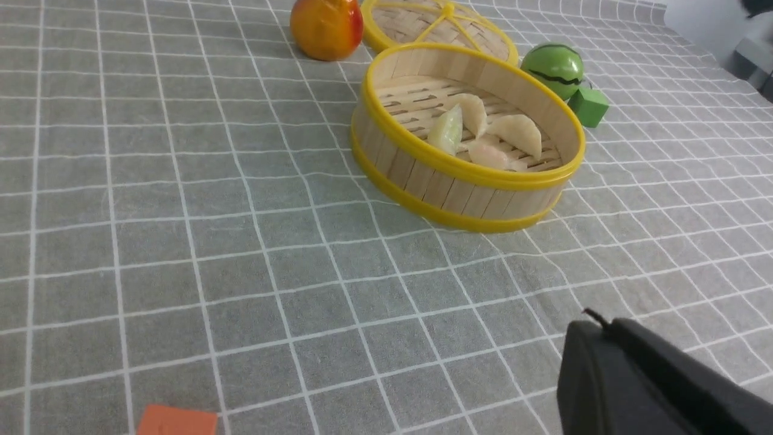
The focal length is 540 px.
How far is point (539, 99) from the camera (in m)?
0.579
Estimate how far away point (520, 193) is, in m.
0.473
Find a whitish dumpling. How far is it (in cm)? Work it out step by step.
Location: (514, 127)
Opposite edges: (496, 119), (541, 142)
Size in the image = sqrt((541 - 496)^2 + (142 - 119)^2) = 51 px
Physical size: about 5.1 cm
Depth = focal length * physical size / size in the image = 540 * 5.1 / 51 = 54.0 cm
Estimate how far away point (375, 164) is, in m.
0.491
